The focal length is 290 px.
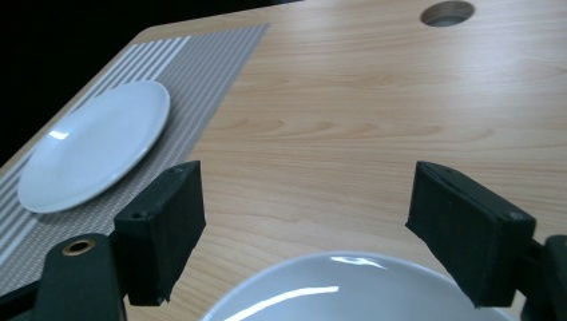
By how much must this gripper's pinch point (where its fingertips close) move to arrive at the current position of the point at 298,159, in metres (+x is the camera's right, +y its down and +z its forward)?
(0.005, -0.007, 0.134)

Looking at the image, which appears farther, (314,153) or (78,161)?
(78,161)

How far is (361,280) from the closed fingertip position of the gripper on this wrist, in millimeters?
79

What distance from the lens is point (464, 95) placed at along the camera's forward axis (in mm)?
231

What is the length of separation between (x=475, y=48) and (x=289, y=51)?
0.636 ft

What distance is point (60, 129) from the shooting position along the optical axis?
1.293 feet

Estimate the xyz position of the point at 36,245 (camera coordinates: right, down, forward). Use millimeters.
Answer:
(-245, 85, 287)

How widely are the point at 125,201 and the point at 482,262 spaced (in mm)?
297

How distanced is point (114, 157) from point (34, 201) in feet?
0.299

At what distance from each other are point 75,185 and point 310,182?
0.274 metres

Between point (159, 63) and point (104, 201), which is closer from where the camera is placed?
point (104, 201)

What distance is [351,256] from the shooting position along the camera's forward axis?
0.162 meters

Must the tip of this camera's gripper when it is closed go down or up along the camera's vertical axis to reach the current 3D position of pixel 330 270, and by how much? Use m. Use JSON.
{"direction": "down", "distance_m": 0.055}

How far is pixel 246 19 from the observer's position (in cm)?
45.4

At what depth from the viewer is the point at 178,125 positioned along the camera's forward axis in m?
0.335

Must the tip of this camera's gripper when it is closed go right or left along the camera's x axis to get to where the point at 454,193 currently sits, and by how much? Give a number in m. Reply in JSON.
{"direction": "right", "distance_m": 0.036}

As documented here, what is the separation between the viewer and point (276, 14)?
0.434 metres

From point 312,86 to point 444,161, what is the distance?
0.150m

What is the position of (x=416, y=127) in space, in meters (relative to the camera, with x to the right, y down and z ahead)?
(0.104, -0.025, 0.227)

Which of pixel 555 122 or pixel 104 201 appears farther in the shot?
pixel 104 201

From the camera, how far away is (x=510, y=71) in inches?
9.06

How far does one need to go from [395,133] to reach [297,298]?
0.146 meters

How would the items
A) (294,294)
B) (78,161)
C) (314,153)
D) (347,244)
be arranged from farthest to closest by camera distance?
(78,161) > (314,153) > (347,244) > (294,294)

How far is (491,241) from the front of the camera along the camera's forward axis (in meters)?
0.064

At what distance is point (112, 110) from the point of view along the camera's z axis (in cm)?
40.4

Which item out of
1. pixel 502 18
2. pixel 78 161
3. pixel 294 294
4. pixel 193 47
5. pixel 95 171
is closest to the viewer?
pixel 294 294

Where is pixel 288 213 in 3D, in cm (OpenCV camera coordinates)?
(0.4, 4.0, 21.8)
